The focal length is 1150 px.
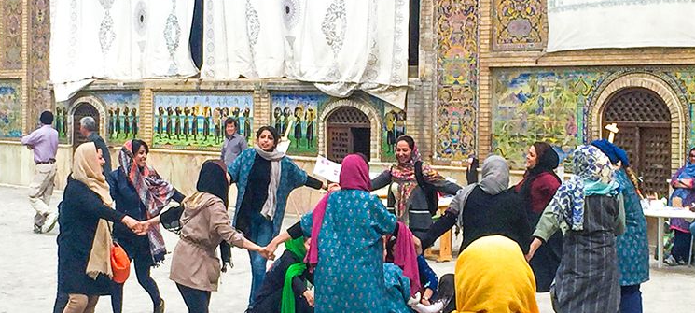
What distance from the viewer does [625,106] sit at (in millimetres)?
13418

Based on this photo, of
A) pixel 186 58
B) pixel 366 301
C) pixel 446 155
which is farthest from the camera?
pixel 186 58

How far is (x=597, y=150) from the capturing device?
696 centimetres

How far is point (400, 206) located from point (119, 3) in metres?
11.3

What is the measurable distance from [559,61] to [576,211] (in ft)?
23.7

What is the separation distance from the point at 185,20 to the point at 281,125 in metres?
2.73

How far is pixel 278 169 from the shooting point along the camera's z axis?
8.85 metres

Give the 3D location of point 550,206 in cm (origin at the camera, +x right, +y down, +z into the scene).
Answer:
(124, 31, 698)

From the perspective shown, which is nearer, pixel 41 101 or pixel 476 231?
pixel 476 231

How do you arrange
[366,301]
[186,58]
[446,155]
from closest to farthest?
[366,301], [446,155], [186,58]

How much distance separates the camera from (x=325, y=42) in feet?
53.4

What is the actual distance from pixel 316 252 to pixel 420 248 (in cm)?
105

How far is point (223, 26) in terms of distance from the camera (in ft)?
59.0

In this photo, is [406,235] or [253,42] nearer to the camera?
[406,235]

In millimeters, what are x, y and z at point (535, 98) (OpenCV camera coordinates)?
(2321, -716, 14175)

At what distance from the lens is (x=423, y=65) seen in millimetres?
15326

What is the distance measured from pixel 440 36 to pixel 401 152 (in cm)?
621

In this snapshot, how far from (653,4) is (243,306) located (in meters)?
6.18

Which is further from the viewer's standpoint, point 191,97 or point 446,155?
point 191,97

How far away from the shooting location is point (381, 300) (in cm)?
650

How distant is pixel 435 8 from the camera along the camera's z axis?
49.8 ft

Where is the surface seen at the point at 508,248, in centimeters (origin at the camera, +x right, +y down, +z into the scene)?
(55, 31, 389)

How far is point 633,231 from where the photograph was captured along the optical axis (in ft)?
24.4
